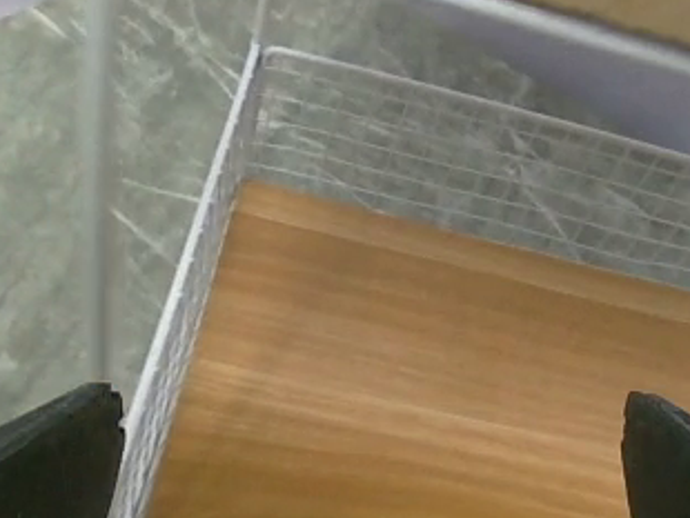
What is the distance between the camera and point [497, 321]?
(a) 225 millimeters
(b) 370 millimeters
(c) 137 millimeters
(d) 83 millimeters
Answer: b
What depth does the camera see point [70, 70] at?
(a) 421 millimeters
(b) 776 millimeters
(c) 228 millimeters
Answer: a
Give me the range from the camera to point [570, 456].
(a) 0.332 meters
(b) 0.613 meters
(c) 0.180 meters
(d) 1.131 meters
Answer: a
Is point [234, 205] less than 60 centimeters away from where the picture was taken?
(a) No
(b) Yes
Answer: b
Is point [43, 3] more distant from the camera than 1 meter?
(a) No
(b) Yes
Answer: a
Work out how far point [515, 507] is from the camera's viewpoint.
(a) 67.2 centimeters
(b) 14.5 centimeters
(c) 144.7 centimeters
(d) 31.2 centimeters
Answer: d
